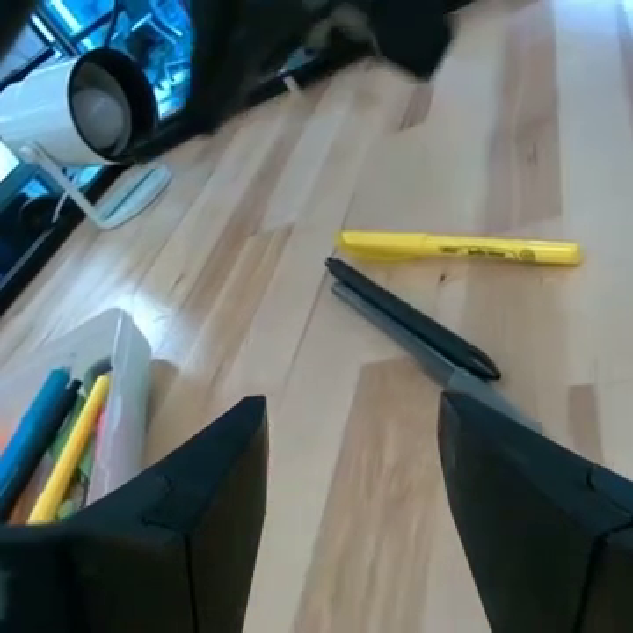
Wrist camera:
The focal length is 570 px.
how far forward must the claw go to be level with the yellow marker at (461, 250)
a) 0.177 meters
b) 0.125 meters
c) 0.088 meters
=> a)
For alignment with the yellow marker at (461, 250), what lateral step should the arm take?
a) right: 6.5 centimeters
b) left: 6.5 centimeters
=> a)
